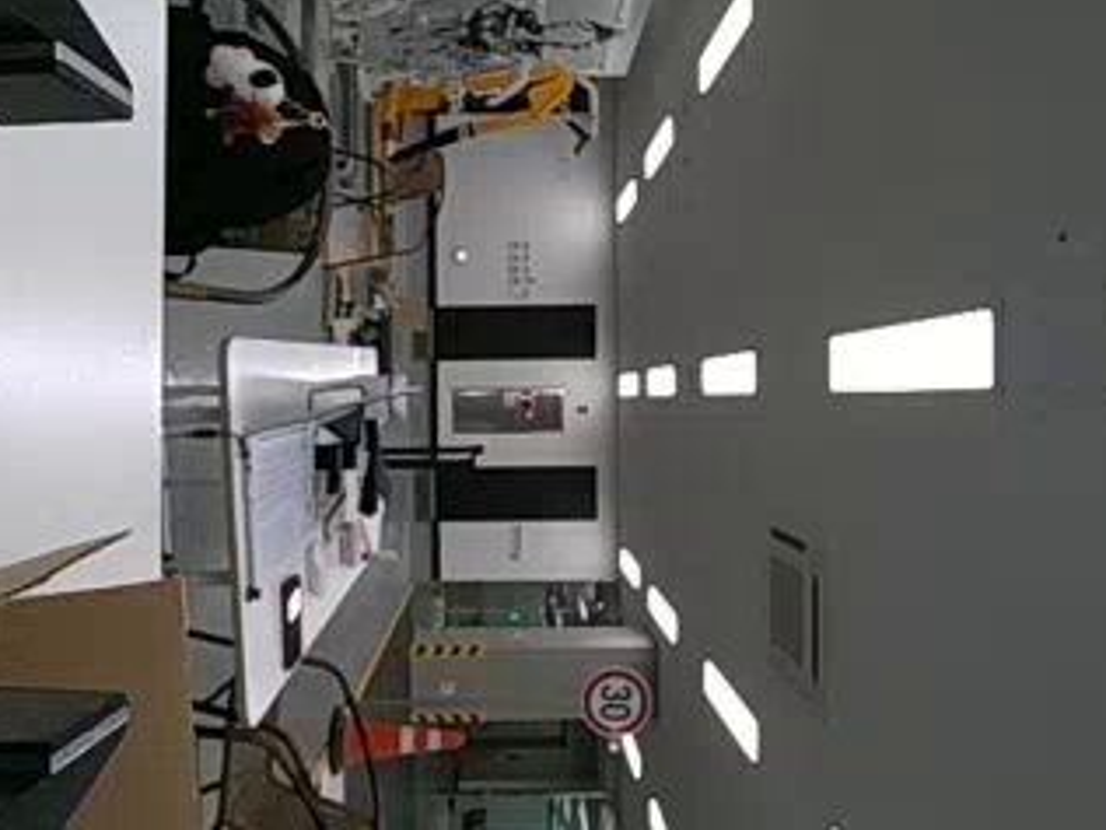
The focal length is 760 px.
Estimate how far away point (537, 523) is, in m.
10.312
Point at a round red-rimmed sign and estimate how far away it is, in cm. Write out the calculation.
Location: (617, 705)
Edges: (617, 667), (617, 737)
Apparent size = 737 - 667 = 70 px
Real size: about 44.9 cm
Distance from the camera = focal length * real size / apparent size = 760 * 44.9 / 70 = 487.5 cm
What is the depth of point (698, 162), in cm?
625.7
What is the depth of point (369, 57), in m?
4.914
